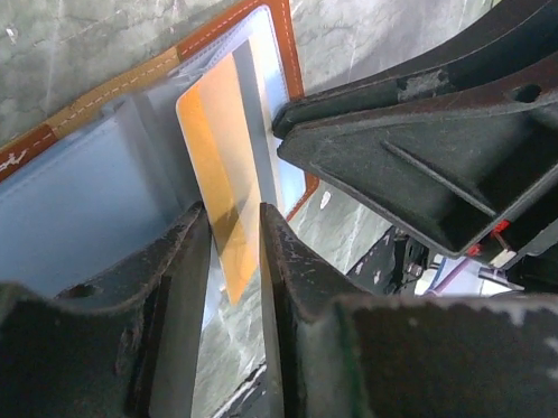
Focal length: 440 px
sideways move to the orange card seen at (223, 165) - 0.4 inches left.
the orange card seen at (223, 165) distance along gripper axis - 0.4 inches.
